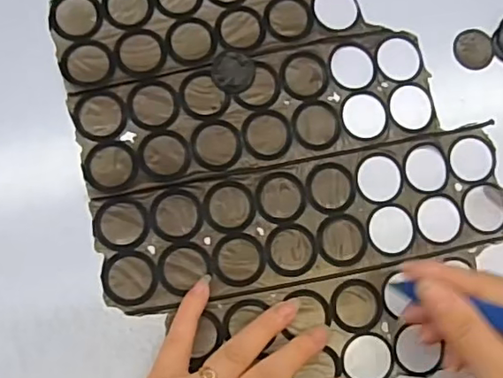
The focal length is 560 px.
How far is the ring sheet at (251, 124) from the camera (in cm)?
35.7
